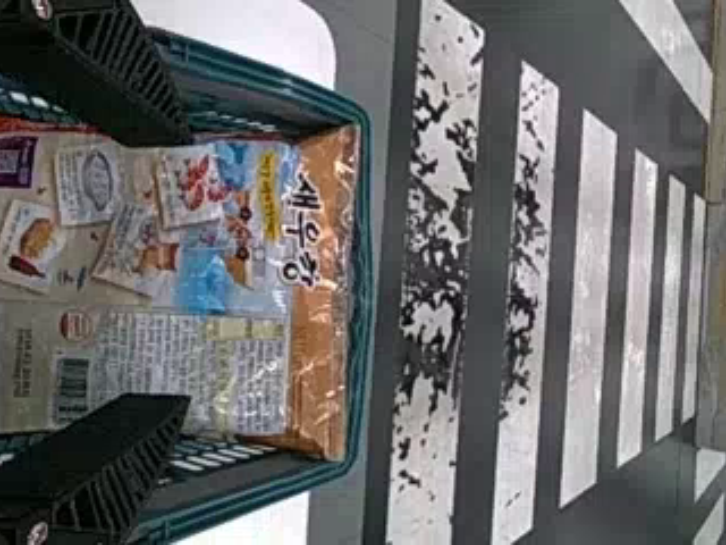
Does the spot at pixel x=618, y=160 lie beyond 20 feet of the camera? No
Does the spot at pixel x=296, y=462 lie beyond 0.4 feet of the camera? Yes
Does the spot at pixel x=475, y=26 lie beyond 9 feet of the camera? No
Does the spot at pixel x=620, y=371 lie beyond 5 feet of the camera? Yes
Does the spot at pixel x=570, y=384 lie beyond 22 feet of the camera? No
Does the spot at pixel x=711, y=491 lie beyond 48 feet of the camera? No
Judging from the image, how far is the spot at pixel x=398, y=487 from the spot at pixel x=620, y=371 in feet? I get 7.6 feet.
